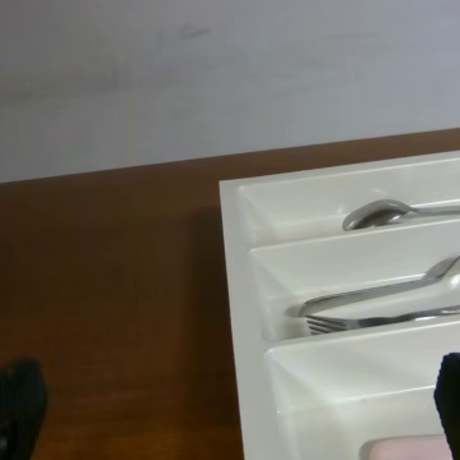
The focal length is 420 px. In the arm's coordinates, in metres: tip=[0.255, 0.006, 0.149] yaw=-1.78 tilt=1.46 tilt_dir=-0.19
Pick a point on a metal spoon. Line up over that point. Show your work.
Metal spoon: at (380, 212)
Going straight down, the gripper lands: below the image
Offset right in the image ≈ 0.123 m
Offset up in the image ≈ 0.306 m
Image right, in the arm's axes = (cos(yaw), sin(yaw)) = (cos(-1.78), sin(-1.78)) = (-0.208, -0.978)
Image up, in the arm's axes = (-sin(yaw), cos(yaw)) = (0.978, -0.208)
Move = offset right × image right + offset up × image up = 0.123 × (-0.208, -0.978) + 0.306 × (0.978, -0.208) = (0.274, -0.184) m
Target = tip + move = (0.255, 0.006) + (0.274, -0.184) = (0.529, -0.178) m
Distance to move = √(0.274² + (-0.184)²) = 0.330 m
Lined up already (within 0.02 m)? 0.330 ≥ 0.02, so no
